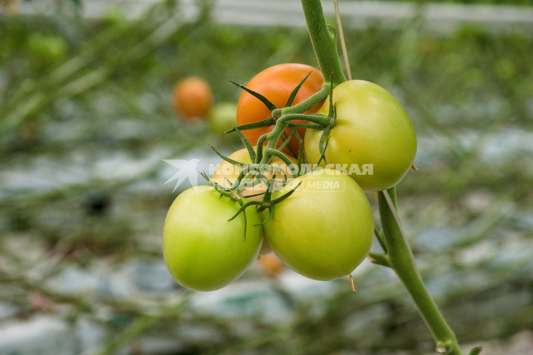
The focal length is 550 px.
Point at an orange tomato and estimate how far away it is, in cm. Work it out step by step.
Location: (278, 96)
Edge pixels: (243, 131), (312, 67)
Span in pixels = √((312 − 243)² + (131 − 67)²) = 94 px
Real span ≈ 6.1 cm
Distance = focal length × real span / span in pixels = 550 × 6.1 / 94 = 35.7 cm
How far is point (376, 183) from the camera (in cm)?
32.1
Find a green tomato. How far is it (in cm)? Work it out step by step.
Location: (322, 225)
Edge pixels: (312, 278), (331, 169)
Span in pixels = √((331 − 312)² + (278 − 169)²) = 111 px
Real span ≈ 6.3 cm
Distance = focal length × real span / span in pixels = 550 × 6.3 / 111 = 31.2 cm
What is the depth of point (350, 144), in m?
0.313
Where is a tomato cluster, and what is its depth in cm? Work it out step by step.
Location: (286, 194)
Edge pixels: (176, 279), (397, 102)
Span in pixels = √((397 − 176)² + (279 − 102)²) = 283 px
Real span ≈ 16.5 cm
Distance = focal length × real span / span in pixels = 550 × 16.5 / 283 = 32.1 cm
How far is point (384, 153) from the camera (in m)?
0.313
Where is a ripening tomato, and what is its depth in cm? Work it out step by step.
Location: (366, 136)
Edge pixels: (337, 86), (395, 184)
Span in pixels = √((395 − 337)² + (184 − 86)²) = 114 px
Real span ≈ 6.5 cm
Distance = focal length × real span / span in pixels = 550 × 6.5 / 114 = 31.4 cm
